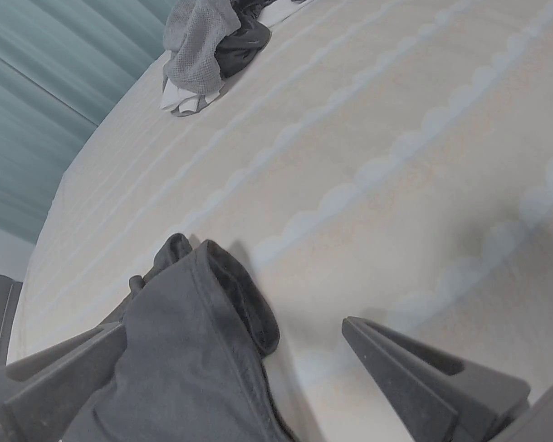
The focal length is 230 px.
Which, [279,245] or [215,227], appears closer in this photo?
[279,245]

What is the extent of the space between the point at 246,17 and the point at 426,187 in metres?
0.364

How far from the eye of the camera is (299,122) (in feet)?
0.635

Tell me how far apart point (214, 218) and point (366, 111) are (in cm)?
14.9

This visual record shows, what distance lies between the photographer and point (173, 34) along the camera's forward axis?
0.283 m

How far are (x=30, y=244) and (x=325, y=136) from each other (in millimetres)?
2888

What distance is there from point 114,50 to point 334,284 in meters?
1.583

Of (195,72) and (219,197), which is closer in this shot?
(219,197)

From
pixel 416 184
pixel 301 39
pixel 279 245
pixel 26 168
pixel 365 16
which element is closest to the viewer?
pixel 416 184

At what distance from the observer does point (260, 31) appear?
29.0cm

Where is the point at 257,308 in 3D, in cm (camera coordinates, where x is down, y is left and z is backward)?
(5.3, 1.0, -13.8)

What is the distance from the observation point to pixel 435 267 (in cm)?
10.7

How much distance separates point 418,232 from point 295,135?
0.120 meters

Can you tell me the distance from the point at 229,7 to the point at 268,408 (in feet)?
1.423

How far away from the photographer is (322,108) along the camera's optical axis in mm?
186

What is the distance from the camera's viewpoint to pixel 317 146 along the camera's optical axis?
0.174 m

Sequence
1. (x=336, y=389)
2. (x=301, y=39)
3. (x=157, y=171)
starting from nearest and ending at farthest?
(x=336, y=389), (x=301, y=39), (x=157, y=171)

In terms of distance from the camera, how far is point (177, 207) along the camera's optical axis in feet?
0.758

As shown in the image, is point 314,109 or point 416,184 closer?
point 416,184

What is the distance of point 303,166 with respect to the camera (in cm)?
17.3

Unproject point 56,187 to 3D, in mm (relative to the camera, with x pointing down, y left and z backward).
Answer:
(-256, 1746, -1351)

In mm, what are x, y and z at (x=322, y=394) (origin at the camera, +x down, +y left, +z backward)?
(87, -26, -106)

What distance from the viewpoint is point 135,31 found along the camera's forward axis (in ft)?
2.986
